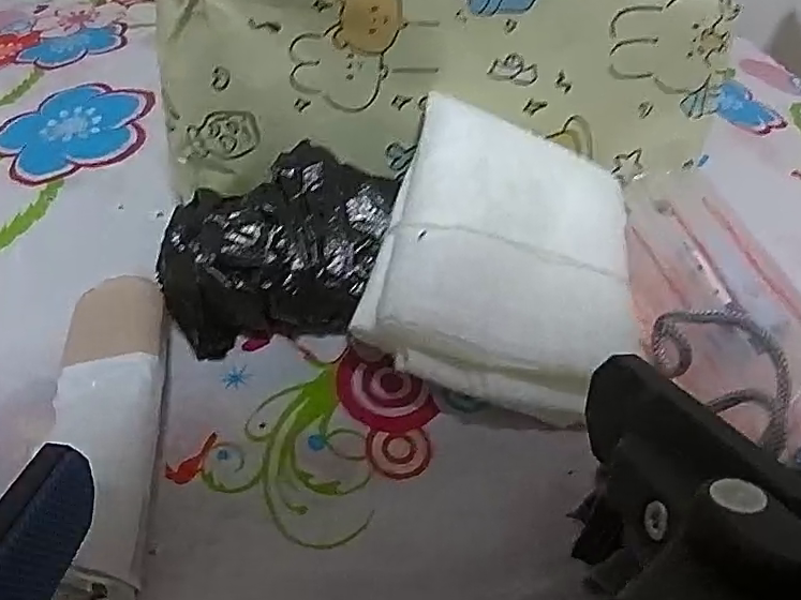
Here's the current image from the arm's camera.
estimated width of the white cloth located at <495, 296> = 0.069 m
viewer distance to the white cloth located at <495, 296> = 0.161 m
